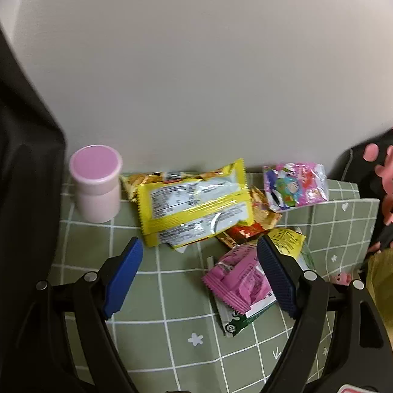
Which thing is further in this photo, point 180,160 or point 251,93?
point 180,160

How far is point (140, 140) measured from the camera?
0.19 meters

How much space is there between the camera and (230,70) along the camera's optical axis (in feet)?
0.47

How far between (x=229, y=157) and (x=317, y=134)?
13.8cm

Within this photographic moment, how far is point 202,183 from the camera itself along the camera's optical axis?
0.644 feet

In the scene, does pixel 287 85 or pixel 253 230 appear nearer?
pixel 287 85

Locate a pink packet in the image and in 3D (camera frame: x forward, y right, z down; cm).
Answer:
(238, 279), at (15.0, 3.7, 7.3)

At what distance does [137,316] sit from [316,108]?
30.6 centimetres

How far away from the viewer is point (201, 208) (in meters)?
0.19

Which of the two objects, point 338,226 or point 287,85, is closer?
point 287,85

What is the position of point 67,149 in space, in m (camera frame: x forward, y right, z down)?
(0.174, -0.151, -0.055)

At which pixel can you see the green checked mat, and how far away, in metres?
[170, 302], 0.156 metres

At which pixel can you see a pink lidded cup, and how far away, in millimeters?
(96, 183), 138 millimeters

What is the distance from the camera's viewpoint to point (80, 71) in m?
0.11

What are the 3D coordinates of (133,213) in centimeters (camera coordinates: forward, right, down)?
(20.3, -7.2, 2.0)

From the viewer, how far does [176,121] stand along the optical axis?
7.09 inches

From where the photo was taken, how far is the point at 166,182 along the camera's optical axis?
0.629 feet

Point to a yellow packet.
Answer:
(195, 202)

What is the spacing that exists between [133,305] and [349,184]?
0.41 m

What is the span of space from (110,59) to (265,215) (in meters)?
0.25

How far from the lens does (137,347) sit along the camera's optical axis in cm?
11.7

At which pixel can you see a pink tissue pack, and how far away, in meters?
[294,184], 0.227 meters

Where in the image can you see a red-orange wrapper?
(248, 229)
